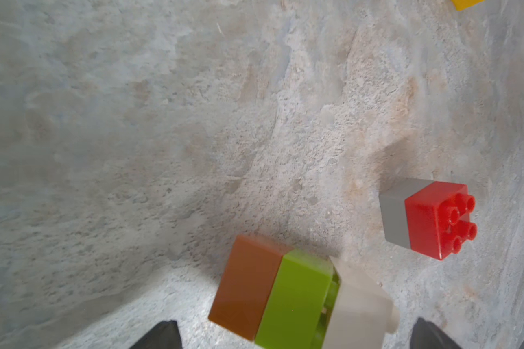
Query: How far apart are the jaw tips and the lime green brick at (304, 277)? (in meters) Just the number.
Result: 0.017
